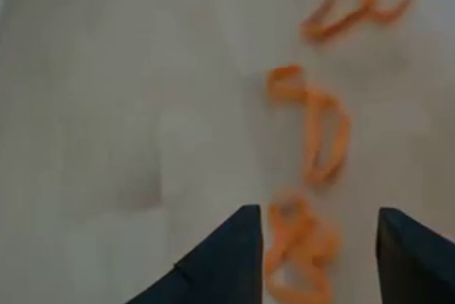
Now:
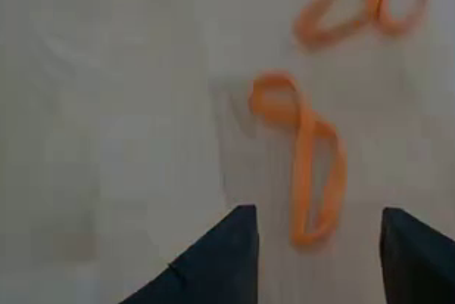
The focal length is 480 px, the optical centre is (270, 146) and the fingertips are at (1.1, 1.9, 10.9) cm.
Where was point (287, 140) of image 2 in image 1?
[298, 113]
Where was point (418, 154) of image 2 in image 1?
[410, 109]
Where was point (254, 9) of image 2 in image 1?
[267, 22]
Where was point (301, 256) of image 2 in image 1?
[316, 192]
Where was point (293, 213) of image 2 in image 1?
[306, 163]
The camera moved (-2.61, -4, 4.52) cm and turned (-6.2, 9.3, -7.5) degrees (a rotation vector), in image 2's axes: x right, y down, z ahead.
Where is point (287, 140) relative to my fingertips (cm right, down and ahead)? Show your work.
Same point in image 1: (298, 113)
Lens distortion: small
Without the rotation = (298, 113) rotated by (6.2, -9.3, 7.5) degrees = (227, 59)
Disparity in y = 59 - 140 = -81 px
Pixels from centre = 59 - 146 = -87 px
Depth = (focal length * move down - pixels from centre * move ahead) / disparity = (480 * (-4) - (-87) * 4.52) / (-81) = (-1920 - (-393.24)) / (-81) = -1526.76 / (-81) = 18.8 cm
Right of the camera = (x - centre x) * depth / focal length = (287 - 270) * 18.8 / 480 = 0.7 cm
Down from the camera = (y - centre y) * depth / focal length = (140 - 146) * 18.8 / 480 = -0.2 cm
From the fingertips = (right, down, depth) - fingertips = (0.7, -0.2, 18.8) - (1.1, 1.9, 10.9) = (-0.4, -2.1, 7.9) cm
Is that point where the fingertips would close? no
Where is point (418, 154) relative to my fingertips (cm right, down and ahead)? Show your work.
Same point in image 1: (410, 109)
Lens distortion: small
Without the rotation = (410, 109) rotated by (6.2, -9.3, 7.5) degrees = (337, 72)
Disparity in y = 72 - 154 = -82 px
Pixels from centre = 72 - 146 = -74 px
Depth = (focal length * move down - pixels from centre * move ahead) / disparity = (480 * (-4) - (-74) * 4.52) / (-82) = (-1920 - (-334.48)) / (-82) = -1585.52 / (-82) = 19.3 cm
Right of the camera = (x - centre x) * depth / focal length = (418 - 270) * 19.3 / 480 = 6.0 cm
Down from the camera = (y - centre y) * depth / focal length = (154 - 146) * 19.3 / 480 = 0.3 cm
From the fingertips = (right, down, depth) - fingertips = (6.0, 0.3, 19.3) - (1.1, 1.9, 10.9) = (4.9, -1.6, 8.4) cm
Is that point where the fingertips would close? no
